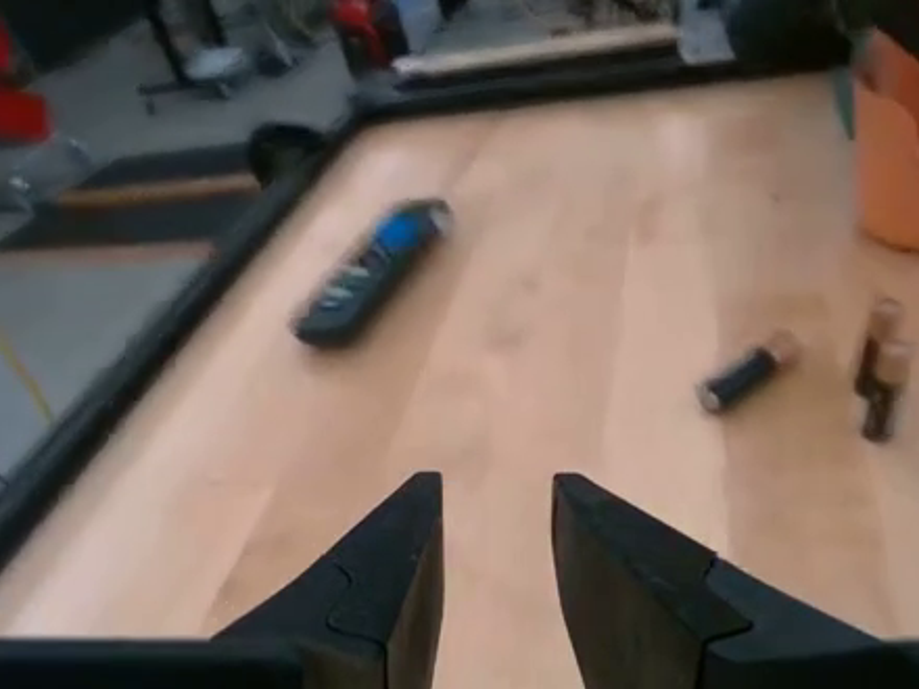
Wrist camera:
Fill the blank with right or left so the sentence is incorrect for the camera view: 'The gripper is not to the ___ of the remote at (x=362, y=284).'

Right.

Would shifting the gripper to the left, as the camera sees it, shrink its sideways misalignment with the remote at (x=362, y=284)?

Yes.

